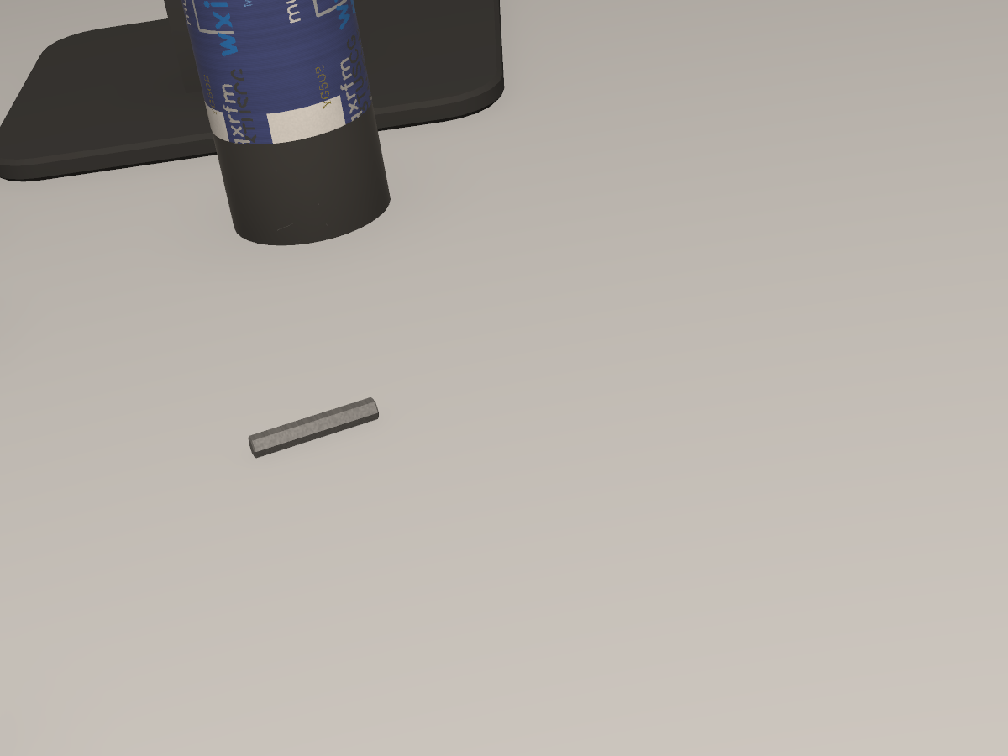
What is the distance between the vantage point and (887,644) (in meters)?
0.473

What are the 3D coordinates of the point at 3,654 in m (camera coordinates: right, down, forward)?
(-0.131, 0.072, 0.524)

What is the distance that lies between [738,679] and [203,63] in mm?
342

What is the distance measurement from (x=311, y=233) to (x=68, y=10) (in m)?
0.375

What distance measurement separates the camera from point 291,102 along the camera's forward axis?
0.704 meters

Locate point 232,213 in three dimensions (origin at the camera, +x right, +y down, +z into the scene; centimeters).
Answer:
(-10.1, -6.1, 74.4)

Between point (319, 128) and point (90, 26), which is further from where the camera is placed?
point (90, 26)

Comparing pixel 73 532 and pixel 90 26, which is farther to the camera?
pixel 90 26

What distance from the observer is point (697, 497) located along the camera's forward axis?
54.1 cm

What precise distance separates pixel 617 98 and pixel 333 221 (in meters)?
0.148

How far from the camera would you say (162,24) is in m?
0.959

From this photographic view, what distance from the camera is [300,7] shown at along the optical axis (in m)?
0.691

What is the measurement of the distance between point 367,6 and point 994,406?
0.464 metres

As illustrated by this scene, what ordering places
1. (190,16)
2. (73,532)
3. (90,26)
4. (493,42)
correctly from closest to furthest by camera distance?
1. (73,532)
2. (190,16)
3. (493,42)
4. (90,26)

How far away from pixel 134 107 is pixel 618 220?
0.846ft

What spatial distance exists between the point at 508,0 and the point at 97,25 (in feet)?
0.708

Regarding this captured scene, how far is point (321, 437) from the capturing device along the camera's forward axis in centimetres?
60.1

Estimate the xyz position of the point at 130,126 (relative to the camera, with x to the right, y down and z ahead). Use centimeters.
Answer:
(-15.6, -10.5, 83.9)

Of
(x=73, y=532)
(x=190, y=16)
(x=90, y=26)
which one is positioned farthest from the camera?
(x=90, y=26)

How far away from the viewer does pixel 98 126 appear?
0.845 m

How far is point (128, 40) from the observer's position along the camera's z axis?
3.099 ft

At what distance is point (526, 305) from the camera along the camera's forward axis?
0.659m

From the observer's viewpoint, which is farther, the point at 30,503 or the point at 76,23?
the point at 76,23
